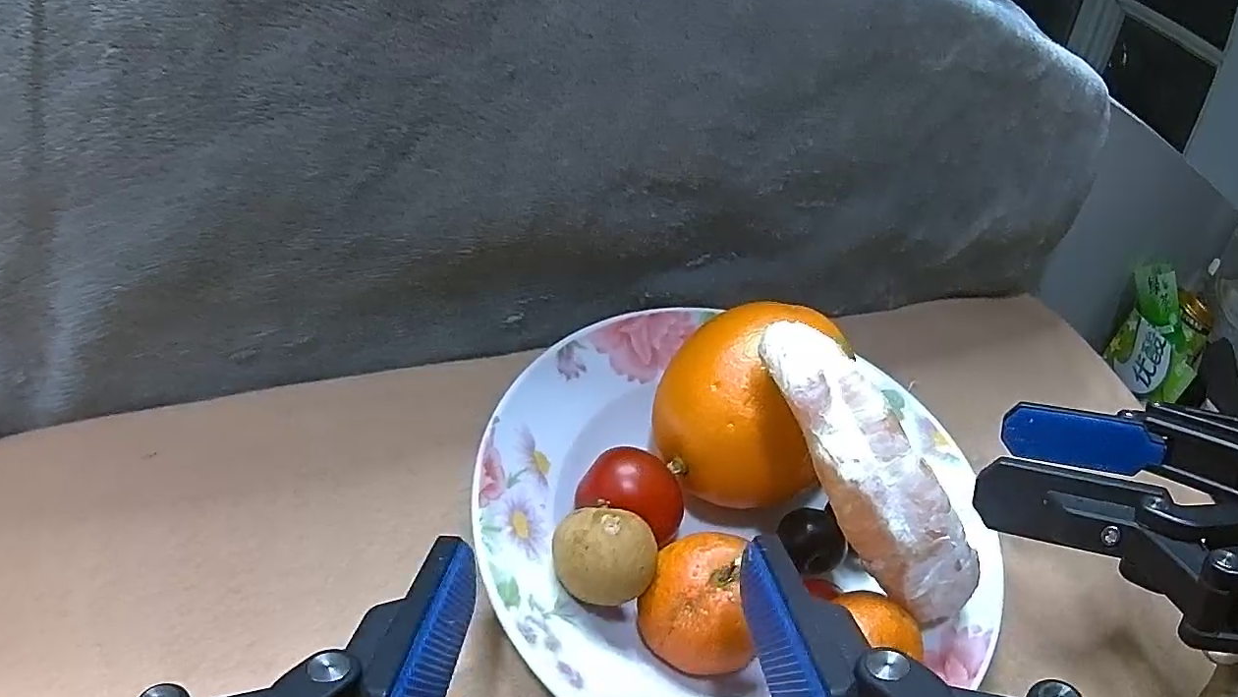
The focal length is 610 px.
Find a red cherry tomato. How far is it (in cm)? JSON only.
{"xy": [628, 478], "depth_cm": 17.6}
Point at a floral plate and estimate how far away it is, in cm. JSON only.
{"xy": [584, 398], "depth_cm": 20.9}
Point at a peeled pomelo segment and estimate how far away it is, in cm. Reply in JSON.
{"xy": [895, 513], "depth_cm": 13.1}
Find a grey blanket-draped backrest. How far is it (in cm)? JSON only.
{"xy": [322, 105], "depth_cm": 14.6}
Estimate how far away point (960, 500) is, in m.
0.194
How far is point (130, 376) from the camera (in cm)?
17.8
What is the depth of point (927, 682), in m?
0.070
